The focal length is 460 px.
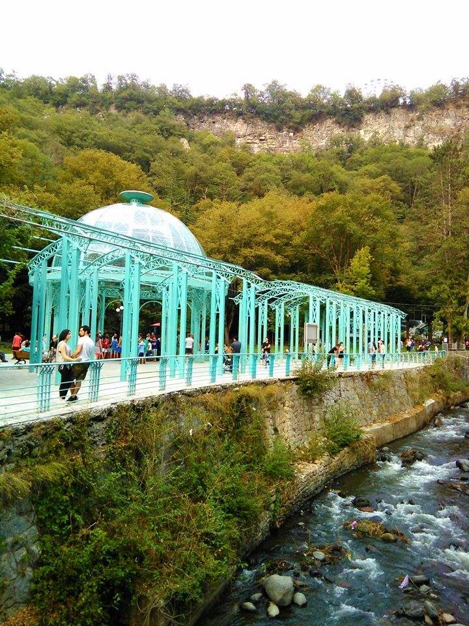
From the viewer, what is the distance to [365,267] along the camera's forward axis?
35438mm

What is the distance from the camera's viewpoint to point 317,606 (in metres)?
7.32

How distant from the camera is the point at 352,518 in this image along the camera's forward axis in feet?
34.5

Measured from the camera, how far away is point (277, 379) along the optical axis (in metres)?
12.7

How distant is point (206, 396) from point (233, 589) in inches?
138

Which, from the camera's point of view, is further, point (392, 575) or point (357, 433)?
point (357, 433)

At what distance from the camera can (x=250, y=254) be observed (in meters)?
35.6

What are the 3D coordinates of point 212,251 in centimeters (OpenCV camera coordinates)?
(-179, -489, 3622)

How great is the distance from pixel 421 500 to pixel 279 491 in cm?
415

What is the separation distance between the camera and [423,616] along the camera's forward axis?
7027 millimetres

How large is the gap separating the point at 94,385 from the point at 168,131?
77.6 m

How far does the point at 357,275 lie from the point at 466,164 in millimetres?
19458

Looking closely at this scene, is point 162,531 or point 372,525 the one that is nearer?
point 162,531

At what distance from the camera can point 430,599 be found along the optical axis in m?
7.49

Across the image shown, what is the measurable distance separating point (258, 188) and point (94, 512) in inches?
2123

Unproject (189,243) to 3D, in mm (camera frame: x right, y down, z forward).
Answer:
(-1971, -3020, 19828)

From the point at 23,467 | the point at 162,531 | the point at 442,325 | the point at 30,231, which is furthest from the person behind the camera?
the point at 442,325

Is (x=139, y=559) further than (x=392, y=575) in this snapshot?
No

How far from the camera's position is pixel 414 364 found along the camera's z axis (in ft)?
81.7

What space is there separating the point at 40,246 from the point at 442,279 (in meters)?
32.2

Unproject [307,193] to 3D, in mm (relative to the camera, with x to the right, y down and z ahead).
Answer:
(8697, -14186, 54062)

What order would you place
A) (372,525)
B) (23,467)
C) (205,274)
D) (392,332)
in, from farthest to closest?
(392,332)
(205,274)
(372,525)
(23,467)

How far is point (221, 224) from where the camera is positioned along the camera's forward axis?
36438 mm
